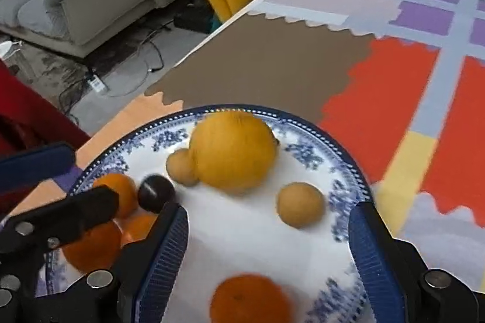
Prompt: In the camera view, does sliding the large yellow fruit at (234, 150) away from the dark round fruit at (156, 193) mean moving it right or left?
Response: right

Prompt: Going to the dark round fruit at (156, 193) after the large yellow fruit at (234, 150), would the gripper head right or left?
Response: left

